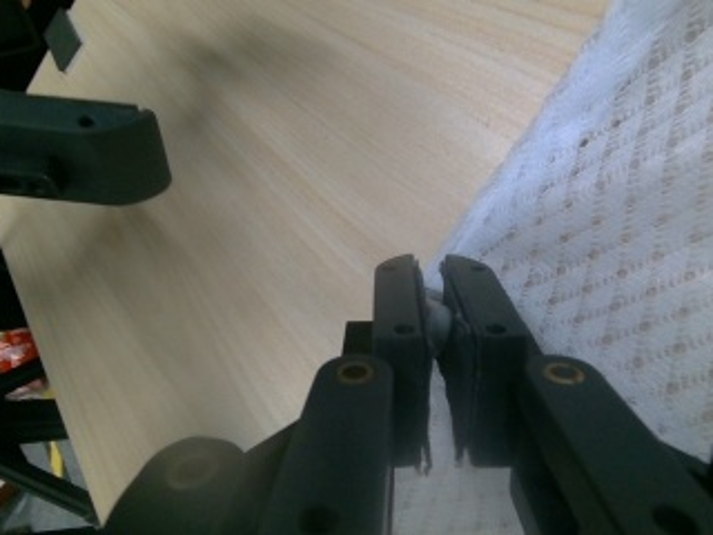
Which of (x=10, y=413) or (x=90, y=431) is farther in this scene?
(x=10, y=413)

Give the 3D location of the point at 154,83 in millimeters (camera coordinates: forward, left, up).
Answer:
(224, 91, 83)

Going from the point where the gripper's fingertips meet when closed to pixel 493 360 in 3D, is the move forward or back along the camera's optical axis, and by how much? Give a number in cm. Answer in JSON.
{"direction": "back", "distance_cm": 4.0}

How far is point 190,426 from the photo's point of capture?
0.170 m

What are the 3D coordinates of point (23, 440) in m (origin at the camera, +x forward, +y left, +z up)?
(1.339, 0.884, -0.460)

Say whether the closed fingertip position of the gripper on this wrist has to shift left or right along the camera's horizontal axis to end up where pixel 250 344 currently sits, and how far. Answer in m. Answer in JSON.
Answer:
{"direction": "left", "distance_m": 0.050}

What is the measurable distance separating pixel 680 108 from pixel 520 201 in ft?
0.125

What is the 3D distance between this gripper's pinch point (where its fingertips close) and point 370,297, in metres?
0.027

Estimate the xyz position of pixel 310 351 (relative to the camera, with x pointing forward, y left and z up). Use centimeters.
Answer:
(14.5, 1.3, -2.5)

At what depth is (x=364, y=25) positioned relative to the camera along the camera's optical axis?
6.09 inches

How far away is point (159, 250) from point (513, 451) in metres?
0.167

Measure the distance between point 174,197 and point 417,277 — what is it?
14.0cm

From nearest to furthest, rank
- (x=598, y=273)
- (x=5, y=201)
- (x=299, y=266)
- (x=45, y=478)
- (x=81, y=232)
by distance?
(x=598, y=273) → (x=299, y=266) → (x=81, y=232) → (x=5, y=201) → (x=45, y=478)

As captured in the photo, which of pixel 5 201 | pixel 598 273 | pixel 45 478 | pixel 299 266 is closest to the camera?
pixel 598 273

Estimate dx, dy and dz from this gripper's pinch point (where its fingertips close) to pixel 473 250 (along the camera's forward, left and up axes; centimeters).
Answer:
(0.3, -1.2, 1.0)

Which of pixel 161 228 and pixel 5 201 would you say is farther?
pixel 5 201

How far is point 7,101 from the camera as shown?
107 millimetres

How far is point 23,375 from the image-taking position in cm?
128.8

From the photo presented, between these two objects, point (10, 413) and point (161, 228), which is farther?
point (10, 413)

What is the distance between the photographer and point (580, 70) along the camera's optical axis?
11.1 centimetres

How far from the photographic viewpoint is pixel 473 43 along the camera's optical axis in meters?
0.130

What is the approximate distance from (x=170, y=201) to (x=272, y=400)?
97 millimetres

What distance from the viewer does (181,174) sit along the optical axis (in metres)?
0.200

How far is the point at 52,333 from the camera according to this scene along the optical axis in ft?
0.773

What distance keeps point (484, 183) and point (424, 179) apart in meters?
0.018

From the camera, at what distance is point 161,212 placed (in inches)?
7.99

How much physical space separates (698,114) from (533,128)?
3.4 centimetres
